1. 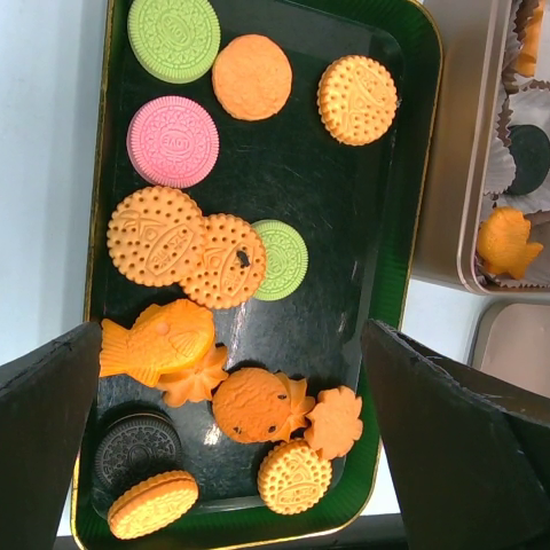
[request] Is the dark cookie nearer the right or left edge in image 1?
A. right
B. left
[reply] A
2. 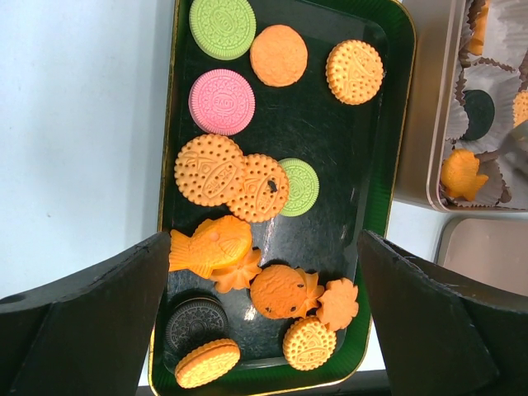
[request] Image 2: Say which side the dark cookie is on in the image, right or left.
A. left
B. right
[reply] B
